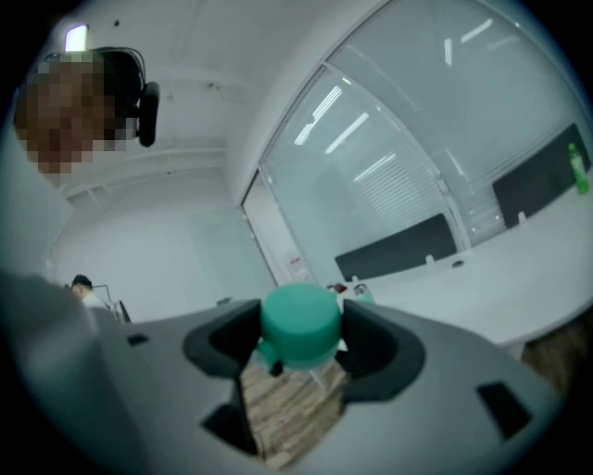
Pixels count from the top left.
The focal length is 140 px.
Question: Next: depth of the point at [227, 226] minus depth of the point at [397, 126]. [centimetres] Roughly is fine.
Answer: 150 centimetres

Question: Next: depth of the point at [181, 294] minus depth of the point at [338, 214]. [centimetres] Roughly is fine.
Answer: 41 centimetres

Question: Next: depth of the point at [185, 186] minus depth of the point at [400, 154]. [centimetres] Roughly is fine.
Answer: 144 centimetres

